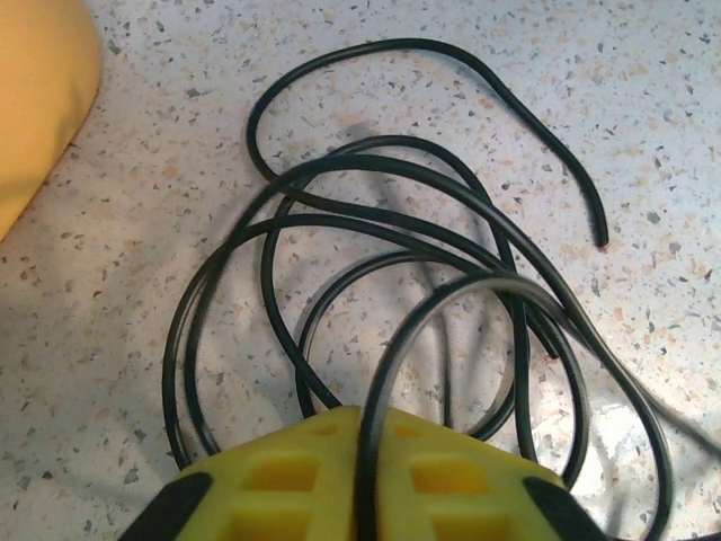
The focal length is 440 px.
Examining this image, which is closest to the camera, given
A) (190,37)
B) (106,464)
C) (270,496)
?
(270,496)

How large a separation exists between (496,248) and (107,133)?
0.121m

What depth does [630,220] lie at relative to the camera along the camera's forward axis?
127mm

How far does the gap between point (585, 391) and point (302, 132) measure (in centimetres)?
10.7

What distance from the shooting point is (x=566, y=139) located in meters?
0.133

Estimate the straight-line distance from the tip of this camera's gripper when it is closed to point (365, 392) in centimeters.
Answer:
2.2

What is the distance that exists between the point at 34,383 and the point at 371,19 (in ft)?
0.480

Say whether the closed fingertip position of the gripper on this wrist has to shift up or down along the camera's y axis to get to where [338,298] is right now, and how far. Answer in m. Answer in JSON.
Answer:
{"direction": "up", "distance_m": 0.026}

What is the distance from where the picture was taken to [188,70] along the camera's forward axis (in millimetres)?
138

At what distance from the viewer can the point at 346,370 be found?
11.7cm

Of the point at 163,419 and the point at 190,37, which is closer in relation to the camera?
the point at 163,419

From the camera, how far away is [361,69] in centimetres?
13.8

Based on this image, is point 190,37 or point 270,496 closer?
point 270,496

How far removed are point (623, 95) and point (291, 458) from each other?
0.143 m

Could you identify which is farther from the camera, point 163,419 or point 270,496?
point 163,419

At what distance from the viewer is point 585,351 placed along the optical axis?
11.8 centimetres

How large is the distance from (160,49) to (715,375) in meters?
0.190

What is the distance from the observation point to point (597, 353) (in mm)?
110

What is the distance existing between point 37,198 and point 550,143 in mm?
153

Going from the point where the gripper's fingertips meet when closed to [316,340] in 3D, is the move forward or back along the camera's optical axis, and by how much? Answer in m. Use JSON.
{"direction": "forward", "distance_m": 0.025}

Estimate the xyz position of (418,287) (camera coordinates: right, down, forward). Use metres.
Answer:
(0.016, 0.005, 0.122)

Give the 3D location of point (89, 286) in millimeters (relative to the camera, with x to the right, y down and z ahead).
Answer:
(-76, 5, 121)

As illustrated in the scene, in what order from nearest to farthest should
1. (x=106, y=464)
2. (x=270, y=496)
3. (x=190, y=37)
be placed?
(x=270, y=496), (x=106, y=464), (x=190, y=37)

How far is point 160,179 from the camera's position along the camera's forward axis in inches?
5.07

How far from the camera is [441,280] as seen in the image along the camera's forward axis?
122 mm

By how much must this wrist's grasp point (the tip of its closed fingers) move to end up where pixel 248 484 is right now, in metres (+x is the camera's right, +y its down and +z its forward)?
(-0.018, -0.003, -0.029)

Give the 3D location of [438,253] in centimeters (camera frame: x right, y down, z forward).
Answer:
(2.1, -0.5, 11.9)
